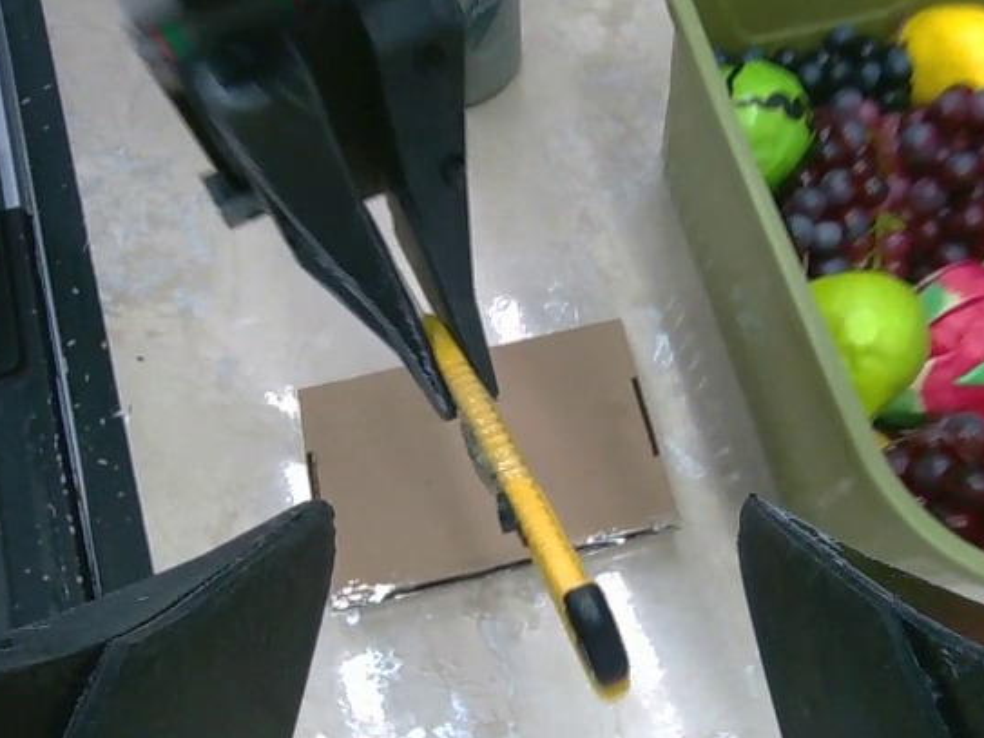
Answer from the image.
Operator: How far are the fingers' ends from the grey can? Give it in millimeters. Format: JSON
Robot: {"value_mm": 431}
Operator: Compute the depth of the knife in camera coordinates. Give it in millimeters. Format: JSON
Robot: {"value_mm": 184}
Operator: distance left right from fingers to the knife? Give it in millimeters. Format: JSON Count right as positive.
Robot: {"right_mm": -4}
